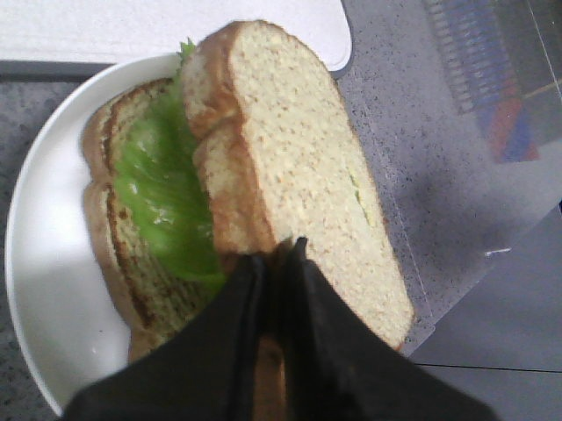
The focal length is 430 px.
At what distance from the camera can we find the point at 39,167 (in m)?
0.152

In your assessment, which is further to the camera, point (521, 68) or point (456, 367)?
point (456, 367)

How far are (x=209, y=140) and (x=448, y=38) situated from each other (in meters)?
0.446

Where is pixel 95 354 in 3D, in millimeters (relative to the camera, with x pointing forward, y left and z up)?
(160, 69, -60)

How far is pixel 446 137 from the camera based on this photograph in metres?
0.424

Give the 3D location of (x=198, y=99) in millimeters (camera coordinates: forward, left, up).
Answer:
(130, 25, 28)

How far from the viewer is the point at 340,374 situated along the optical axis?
66 mm

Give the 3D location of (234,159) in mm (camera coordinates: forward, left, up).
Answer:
(123, 14, 9)

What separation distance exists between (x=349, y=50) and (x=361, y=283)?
0.687ft

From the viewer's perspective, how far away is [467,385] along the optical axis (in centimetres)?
107.9

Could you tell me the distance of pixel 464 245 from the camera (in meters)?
0.395

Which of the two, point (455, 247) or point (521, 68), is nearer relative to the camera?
point (455, 247)

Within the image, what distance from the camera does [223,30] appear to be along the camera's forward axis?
13.6 centimetres

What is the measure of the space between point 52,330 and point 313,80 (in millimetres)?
134

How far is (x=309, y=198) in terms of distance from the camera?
14.9cm

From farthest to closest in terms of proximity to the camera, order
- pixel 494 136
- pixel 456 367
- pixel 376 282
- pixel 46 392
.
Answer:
pixel 456 367, pixel 494 136, pixel 376 282, pixel 46 392

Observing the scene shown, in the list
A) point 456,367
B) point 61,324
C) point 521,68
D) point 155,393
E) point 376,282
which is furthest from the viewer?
point 456,367

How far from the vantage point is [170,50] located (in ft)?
0.697

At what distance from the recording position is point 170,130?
0.174 m

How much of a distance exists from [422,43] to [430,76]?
0.036 metres

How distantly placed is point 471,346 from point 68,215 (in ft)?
3.614

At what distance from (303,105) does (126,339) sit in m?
0.114

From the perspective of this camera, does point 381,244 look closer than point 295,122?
No
